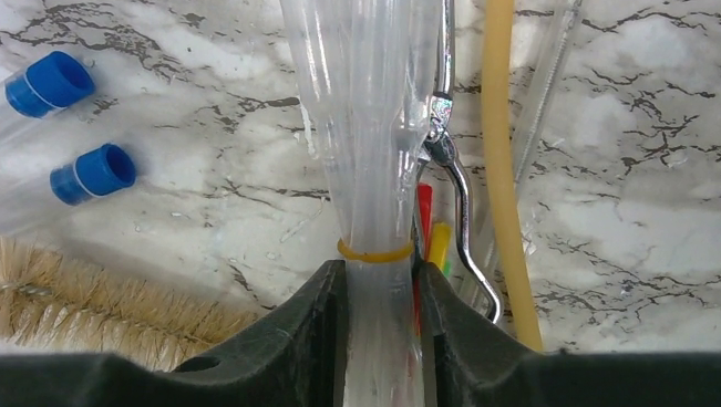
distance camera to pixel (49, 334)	14.5 cm
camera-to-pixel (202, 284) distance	15.8 cm
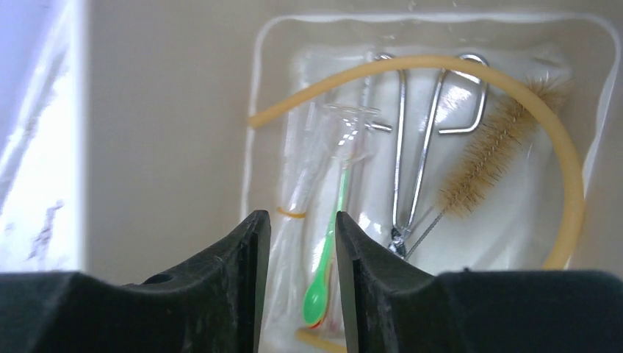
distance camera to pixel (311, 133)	22.3 cm
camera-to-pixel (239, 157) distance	20.2 cm
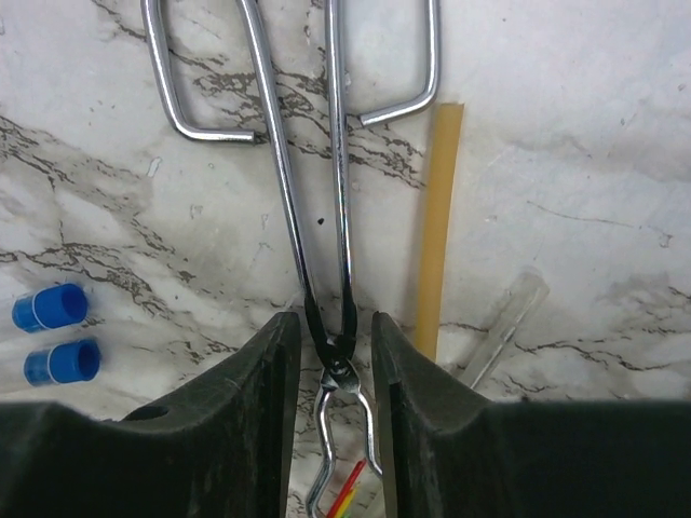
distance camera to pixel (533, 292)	15.0 cm
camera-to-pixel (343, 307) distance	14.8 cm
